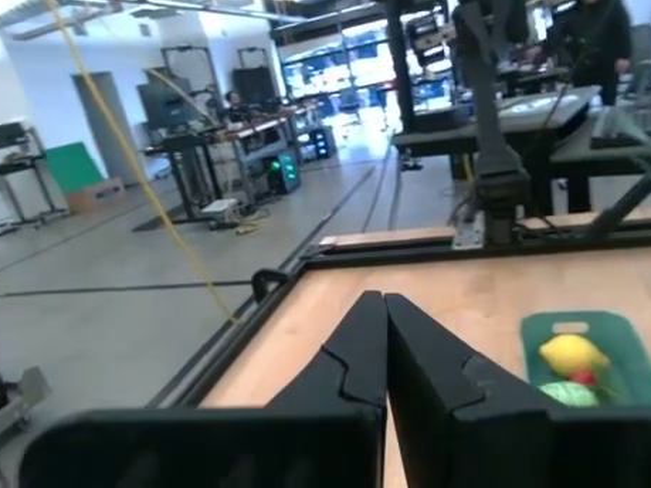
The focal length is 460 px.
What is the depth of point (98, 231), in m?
5.227
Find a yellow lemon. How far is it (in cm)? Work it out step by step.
Location: (570, 352)
Edge pixels: (545, 361), (595, 347)
Size in pixels = √((595 − 545)² + (361 − 347)²) = 52 px
True size ≈ 4.9 cm
Distance from the camera = focal length × true size / size in pixels = 460 × 4.9 / 52 = 43.3 cm
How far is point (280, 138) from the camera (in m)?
5.370
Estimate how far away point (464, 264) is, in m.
0.781
